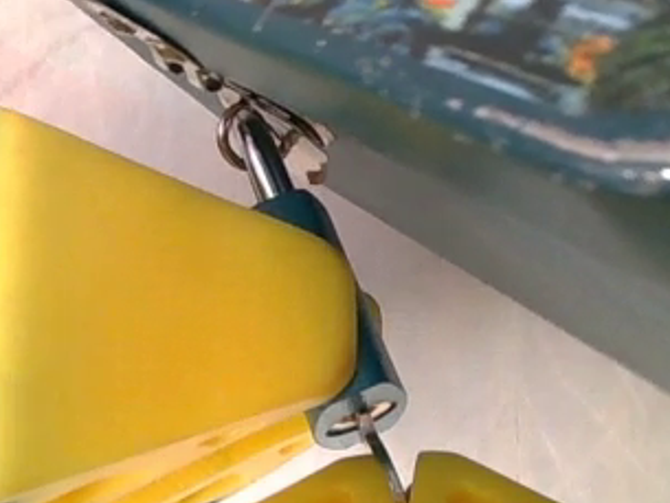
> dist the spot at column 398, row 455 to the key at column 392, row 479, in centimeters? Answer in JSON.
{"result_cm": 9.3}
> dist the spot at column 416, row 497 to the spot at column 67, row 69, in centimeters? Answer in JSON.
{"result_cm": 27.7}
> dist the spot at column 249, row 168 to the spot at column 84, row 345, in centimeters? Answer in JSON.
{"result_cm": 4.3}
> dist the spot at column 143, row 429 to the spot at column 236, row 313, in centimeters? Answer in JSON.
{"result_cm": 1.4}
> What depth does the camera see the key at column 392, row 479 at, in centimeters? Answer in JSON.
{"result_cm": 8.6}
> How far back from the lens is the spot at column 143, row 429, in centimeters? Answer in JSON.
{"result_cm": 7.6}
